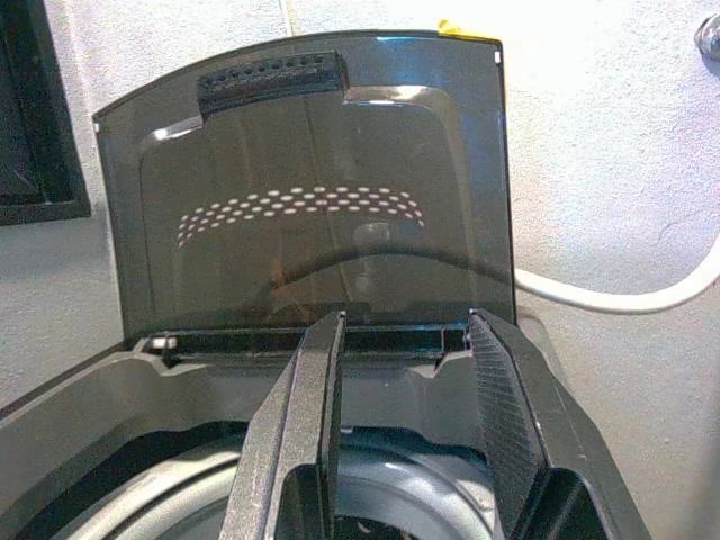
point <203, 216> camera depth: 51 cm
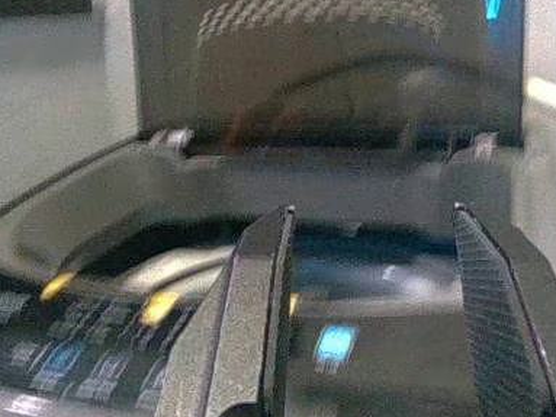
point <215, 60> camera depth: 67 cm
